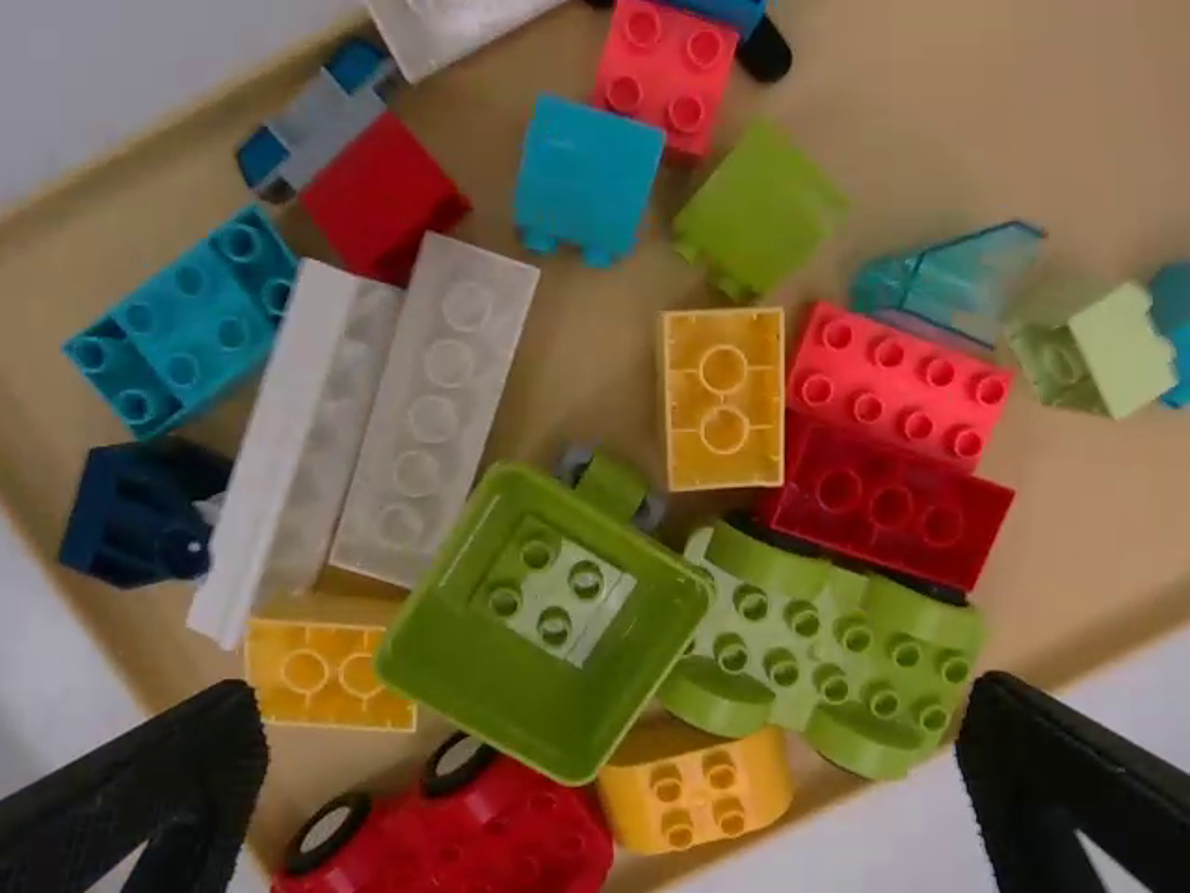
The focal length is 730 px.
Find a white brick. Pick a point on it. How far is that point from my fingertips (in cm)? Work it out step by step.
Where the fingertips would meet: pixel (614, 717), depth ≈ 9.5 cm
White brick: pixel (437, 412), depth ≈ 20.4 cm
Forward = object depth − fingertip depth = 20.4 − 9.5 = 10.9 cm
Right of the fingertips ≈ -4.9 cm
Down from the fingertips ≈ -4.6 cm
Distance = √(forward² + right² + down²) = √(10.9² + (-4.9)² + (-4.6)²) = 12.8 cm
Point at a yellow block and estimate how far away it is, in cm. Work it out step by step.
Pixel: (724, 399)
Opposite edges: (718, 310), (729, 488)
Apparent size = √((729 − 718)² + (488 − 310)²) = 178 px
Actual size ≈ 4.8 cm
Distance = focal length × actual size / apparent size = 730 × 4.8 / 178 = 19.7 cm
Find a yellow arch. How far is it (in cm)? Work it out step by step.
Pixel: (698, 791)
Opposite edges: (597, 793), (792, 773)
Apparent size = √((792 − 597)² + (793 − 773)²) = 196 px
Actual size ≈ 6.1 cm
Distance = focal length × actual size / apparent size = 730 × 6.1 / 196 = 22.7 cm
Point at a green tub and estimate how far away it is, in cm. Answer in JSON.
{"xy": [467, 652], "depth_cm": 18.4}
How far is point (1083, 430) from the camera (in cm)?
22.9
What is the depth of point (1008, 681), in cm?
8.7
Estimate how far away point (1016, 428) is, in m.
0.228
